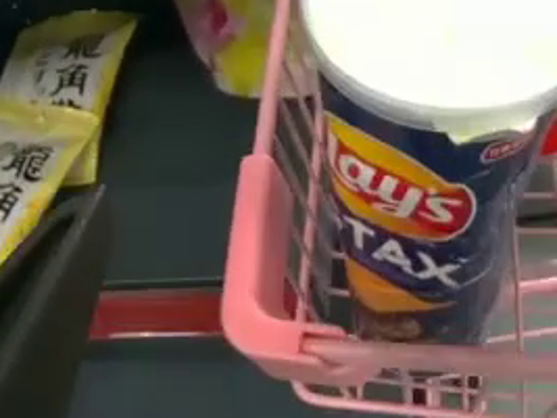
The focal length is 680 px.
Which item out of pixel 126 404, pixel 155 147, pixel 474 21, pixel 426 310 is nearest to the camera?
pixel 474 21

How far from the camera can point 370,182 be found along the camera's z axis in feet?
0.56

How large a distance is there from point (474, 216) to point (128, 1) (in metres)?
0.56

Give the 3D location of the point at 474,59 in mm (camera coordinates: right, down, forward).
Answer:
(40, -30, 139)

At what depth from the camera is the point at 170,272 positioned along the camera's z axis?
1.679 feet

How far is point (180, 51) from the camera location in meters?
0.63

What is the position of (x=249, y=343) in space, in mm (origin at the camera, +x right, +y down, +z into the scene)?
(-9, 43, 214)

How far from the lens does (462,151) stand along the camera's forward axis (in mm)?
145

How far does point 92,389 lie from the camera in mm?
957

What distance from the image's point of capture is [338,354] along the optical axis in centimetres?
20.7

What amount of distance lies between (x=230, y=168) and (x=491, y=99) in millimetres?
420

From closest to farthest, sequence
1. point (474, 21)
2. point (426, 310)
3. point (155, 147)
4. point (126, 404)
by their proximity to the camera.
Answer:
point (474, 21) < point (426, 310) < point (155, 147) < point (126, 404)

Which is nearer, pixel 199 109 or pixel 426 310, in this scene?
pixel 426 310

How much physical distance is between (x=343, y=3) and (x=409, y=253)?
0.07 metres

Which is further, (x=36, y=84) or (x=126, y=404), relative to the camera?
(x=126, y=404)

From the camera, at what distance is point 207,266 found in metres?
0.50

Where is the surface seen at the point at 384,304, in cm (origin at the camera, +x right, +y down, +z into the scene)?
(3.7, 3.3, 23.3)

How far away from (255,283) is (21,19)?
1.917ft

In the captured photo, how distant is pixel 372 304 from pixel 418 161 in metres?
0.10

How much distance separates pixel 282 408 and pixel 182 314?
38.9 cm

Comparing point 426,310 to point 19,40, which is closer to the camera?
point 426,310

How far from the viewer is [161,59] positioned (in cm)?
63.3

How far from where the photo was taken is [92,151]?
592 mm
